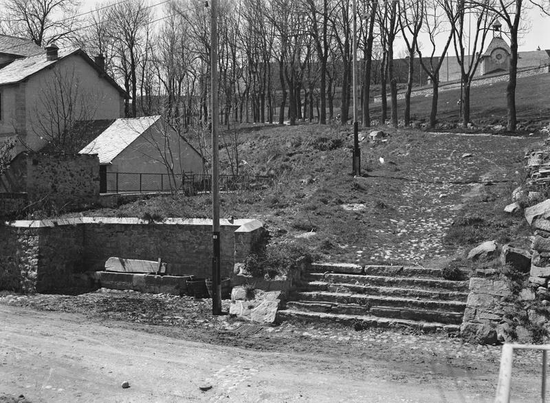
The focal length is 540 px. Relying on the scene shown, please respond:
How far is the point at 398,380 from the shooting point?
26.9ft

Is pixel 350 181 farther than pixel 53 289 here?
Yes

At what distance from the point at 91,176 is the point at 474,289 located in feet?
49.7

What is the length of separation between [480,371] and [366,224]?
771 centimetres

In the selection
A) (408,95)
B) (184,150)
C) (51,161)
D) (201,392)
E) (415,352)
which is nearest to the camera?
(201,392)

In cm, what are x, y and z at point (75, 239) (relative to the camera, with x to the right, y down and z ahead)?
(-643, 123, 1722)

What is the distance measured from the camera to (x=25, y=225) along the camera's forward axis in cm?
1642

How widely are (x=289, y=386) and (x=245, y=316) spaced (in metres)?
4.53

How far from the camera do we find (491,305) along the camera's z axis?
1062 centimetres

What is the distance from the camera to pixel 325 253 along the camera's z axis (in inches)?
554

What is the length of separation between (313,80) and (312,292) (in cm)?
3845

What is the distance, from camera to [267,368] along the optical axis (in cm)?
891

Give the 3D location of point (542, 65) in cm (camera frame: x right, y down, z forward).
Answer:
(3260, -1657, 6531)

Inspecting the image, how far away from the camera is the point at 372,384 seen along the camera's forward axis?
805 centimetres

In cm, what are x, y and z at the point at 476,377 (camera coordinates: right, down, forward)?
(310, 271, 823)

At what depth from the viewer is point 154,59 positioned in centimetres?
4981

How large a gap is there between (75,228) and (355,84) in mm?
11885

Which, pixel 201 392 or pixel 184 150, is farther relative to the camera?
pixel 184 150

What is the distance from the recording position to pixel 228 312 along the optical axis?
13102mm

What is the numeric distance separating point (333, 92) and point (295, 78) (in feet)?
33.8

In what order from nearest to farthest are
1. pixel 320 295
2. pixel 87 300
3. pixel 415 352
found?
pixel 415 352 → pixel 320 295 → pixel 87 300

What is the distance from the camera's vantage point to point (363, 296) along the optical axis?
1194cm

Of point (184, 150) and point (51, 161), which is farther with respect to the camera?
point (184, 150)
